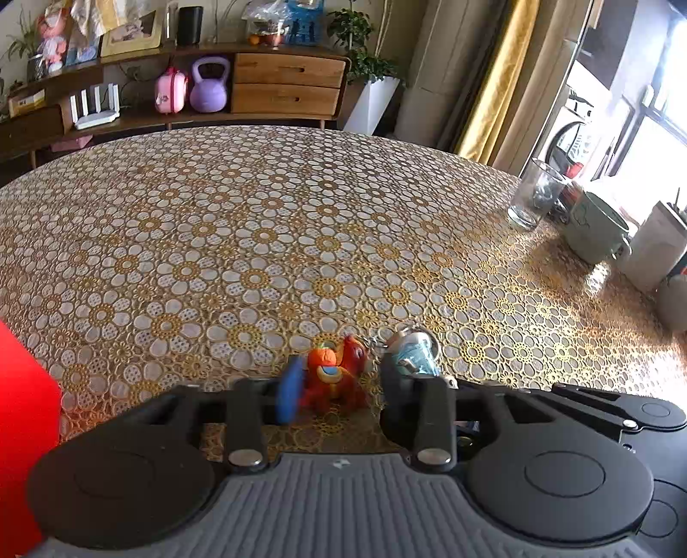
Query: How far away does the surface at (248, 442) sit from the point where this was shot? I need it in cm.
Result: Looks like 6.5 centimetres.
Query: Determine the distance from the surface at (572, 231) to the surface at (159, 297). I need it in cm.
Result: roughly 46.1 centimetres
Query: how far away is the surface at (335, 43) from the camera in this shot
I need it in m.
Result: About 1.331 metres.
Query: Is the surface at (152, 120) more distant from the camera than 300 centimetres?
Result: No.
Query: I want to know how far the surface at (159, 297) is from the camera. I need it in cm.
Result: Depth: 18.2 centimetres.
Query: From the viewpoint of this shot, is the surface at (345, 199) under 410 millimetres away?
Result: Yes.
